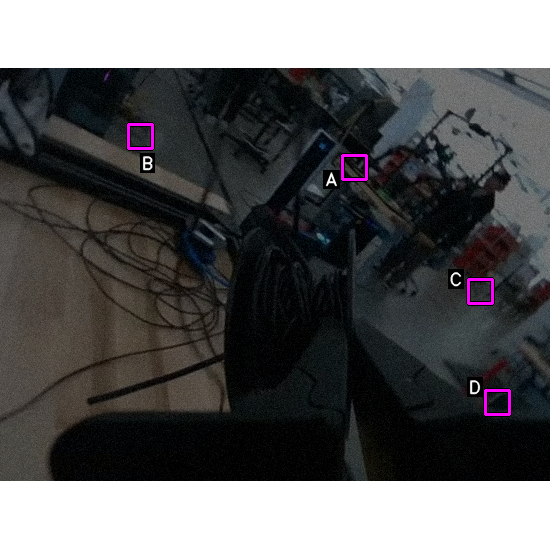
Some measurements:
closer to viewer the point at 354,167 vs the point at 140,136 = point at 140,136
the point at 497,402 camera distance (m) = 2.25
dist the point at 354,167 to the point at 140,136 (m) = 1.96
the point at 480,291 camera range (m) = 5.03
